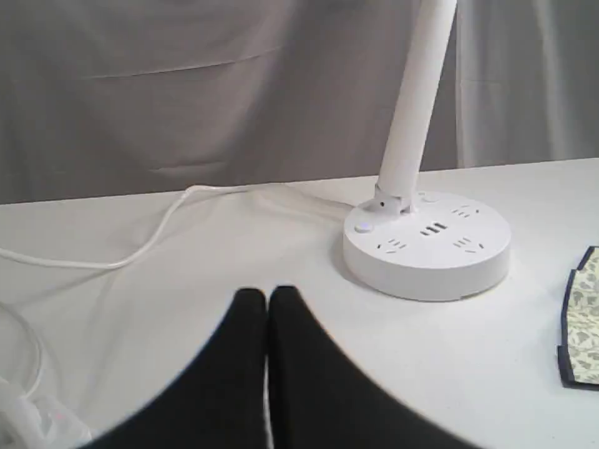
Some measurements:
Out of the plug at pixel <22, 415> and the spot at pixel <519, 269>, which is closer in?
the plug at pixel <22, 415>

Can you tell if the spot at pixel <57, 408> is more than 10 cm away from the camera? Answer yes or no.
yes

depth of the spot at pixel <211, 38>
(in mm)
about 1347 mm

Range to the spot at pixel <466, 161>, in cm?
about 143.0 cm

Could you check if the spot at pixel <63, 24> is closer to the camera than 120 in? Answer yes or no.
yes

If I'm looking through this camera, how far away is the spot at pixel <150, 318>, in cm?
about 47.3 cm

